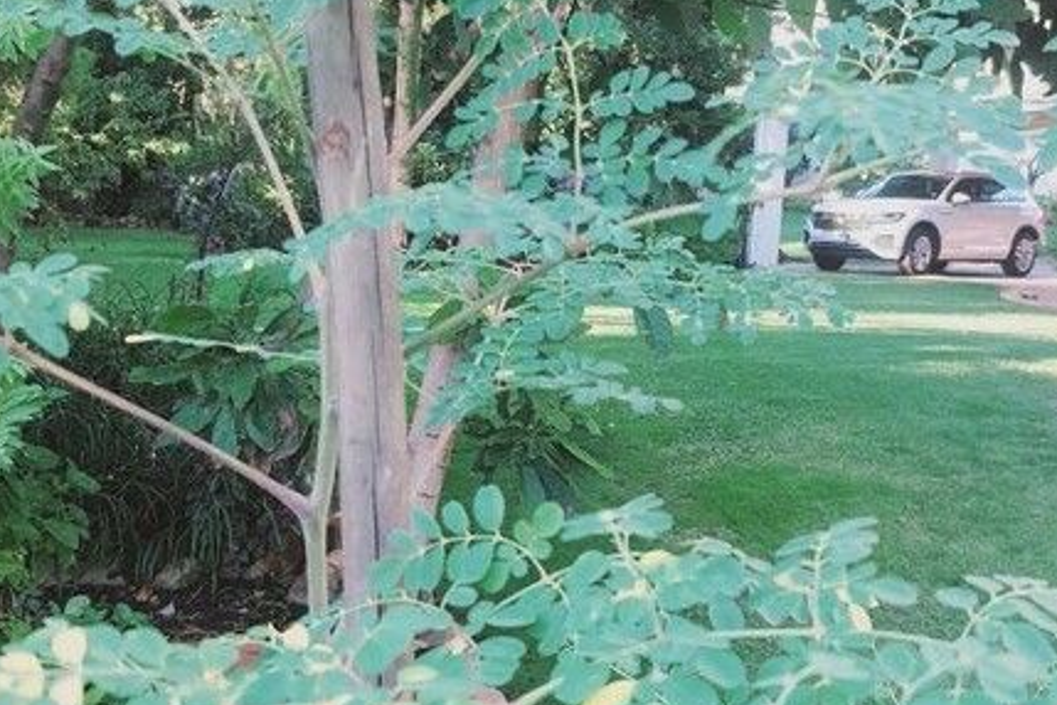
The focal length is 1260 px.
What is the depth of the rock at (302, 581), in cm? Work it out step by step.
Edges: (286, 599), (342, 558)
Physical size ≈ 20.9 cm
Apparent size = √((342 − 286)² + (599 − 558)²) = 69 px
Distance = focal length × physical size / apparent size = 1260 × 20.9 / 69 = 381.7 cm
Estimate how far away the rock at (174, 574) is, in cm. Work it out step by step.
Edges: (155, 586), (196, 564)
Physical size ≈ 14.4 cm
Apparent size = √((196 − 155)² + (586 − 564)²) = 47 px
Distance = focal length × physical size / apparent size = 1260 × 14.4 / 47 = 386.0 cm
